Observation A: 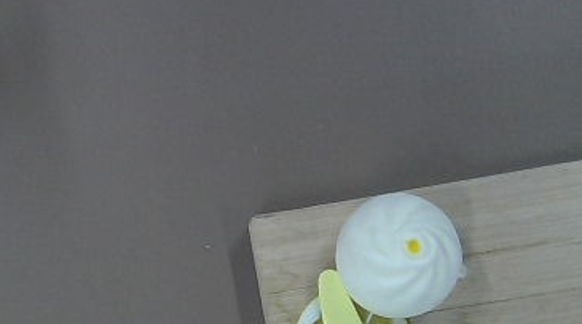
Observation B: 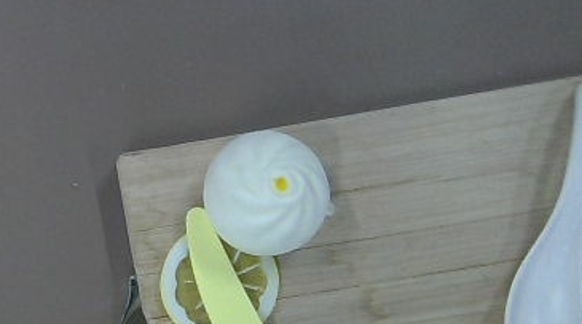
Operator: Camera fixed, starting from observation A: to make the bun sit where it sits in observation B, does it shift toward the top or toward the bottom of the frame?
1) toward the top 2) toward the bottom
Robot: 1
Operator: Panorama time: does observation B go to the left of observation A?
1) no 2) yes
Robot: 1
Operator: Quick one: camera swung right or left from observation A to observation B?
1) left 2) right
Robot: 2
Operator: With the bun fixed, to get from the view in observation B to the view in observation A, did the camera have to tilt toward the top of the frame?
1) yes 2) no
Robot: 1
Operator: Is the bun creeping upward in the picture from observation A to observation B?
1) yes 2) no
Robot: 1
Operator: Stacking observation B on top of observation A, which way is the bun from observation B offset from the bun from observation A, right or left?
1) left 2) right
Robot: 1
